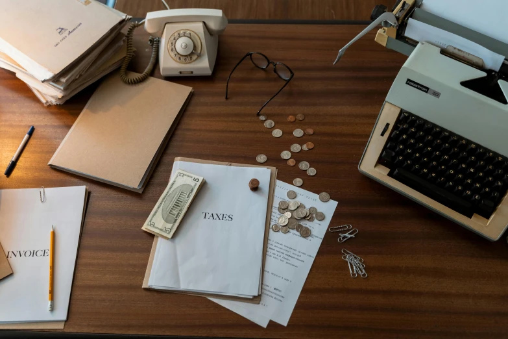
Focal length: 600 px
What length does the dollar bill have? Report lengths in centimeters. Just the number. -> 15
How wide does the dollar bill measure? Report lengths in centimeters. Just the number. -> 6
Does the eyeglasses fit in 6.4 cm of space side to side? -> No.
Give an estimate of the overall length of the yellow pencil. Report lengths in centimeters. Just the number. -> 17
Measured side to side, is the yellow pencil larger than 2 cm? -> No.
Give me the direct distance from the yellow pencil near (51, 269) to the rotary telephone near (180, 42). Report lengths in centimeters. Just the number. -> 60
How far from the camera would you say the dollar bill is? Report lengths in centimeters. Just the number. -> 130
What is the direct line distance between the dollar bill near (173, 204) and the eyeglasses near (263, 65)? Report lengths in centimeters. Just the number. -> 44
